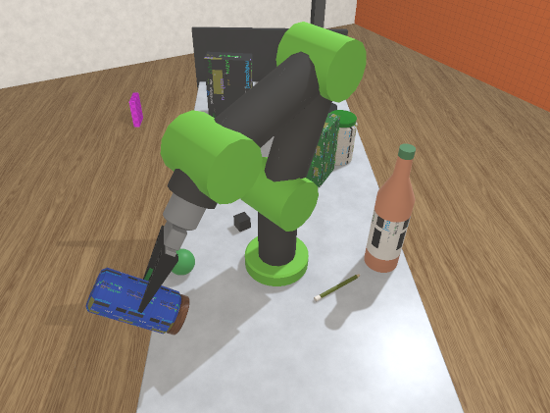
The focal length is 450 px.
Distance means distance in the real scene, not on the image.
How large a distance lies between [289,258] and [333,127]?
0.398 metres

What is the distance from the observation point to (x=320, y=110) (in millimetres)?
772

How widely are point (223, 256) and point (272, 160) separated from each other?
29.9 centimetres

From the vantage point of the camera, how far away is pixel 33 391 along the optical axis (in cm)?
173.6

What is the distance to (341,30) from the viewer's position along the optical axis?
1621 millimetres

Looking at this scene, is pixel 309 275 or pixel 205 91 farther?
pixel 205 91

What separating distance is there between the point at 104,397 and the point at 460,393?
54.15 inches

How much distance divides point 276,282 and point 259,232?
11.3 cm

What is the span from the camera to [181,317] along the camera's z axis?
0.730 meters

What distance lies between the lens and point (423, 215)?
2.569 m

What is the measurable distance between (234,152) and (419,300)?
0.536 m

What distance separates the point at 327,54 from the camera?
0.705 metres

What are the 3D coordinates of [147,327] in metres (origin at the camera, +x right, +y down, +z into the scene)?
(-0.203, 0.193, 0.722)

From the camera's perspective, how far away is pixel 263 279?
3.079 ft

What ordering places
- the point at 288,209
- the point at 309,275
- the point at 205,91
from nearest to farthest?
1. the point at 288,209
2. the point at 309,275
3. the point at 205,91

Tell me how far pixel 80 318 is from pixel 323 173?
1389 millimetres

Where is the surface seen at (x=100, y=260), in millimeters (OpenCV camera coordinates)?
(-870, 268, 2261)

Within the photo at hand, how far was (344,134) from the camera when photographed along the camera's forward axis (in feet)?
4.032

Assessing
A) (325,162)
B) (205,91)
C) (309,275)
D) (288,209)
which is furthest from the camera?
(205,91)

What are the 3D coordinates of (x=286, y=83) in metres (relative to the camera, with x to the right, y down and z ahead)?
(0.019, -0.194, 0.702)

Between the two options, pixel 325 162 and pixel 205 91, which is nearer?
pixel 325 162

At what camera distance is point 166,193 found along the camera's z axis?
268.2 centimetres
